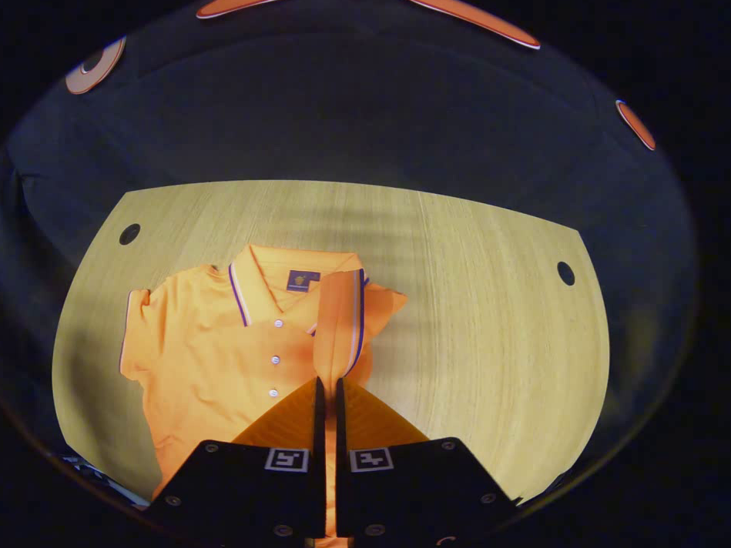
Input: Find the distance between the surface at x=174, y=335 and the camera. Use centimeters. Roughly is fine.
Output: 23 cm.
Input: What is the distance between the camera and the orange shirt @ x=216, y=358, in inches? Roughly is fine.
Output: 9 in.
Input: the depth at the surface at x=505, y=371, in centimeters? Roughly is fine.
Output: 27 cm.
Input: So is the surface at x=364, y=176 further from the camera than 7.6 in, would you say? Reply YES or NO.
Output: YES.
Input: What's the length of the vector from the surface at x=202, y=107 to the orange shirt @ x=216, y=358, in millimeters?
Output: 386 mm.
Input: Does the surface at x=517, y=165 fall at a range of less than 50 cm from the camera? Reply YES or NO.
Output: YES.
